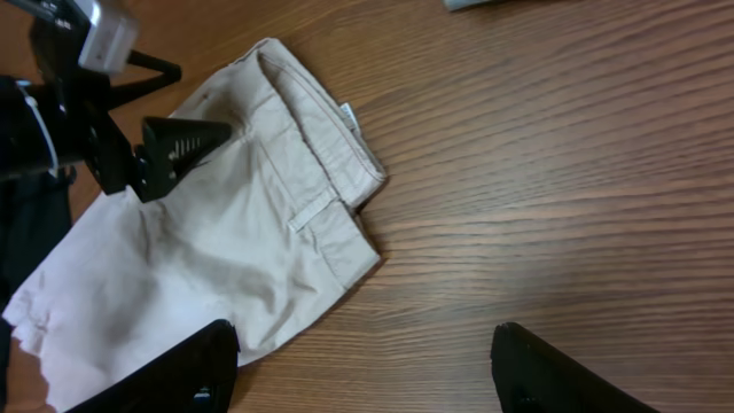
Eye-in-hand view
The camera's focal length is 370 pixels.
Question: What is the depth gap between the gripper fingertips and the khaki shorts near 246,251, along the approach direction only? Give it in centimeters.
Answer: 23.7

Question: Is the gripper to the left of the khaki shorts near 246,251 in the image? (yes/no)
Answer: No.

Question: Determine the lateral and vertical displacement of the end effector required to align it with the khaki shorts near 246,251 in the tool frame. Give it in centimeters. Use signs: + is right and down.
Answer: [-11.6, 12.0]

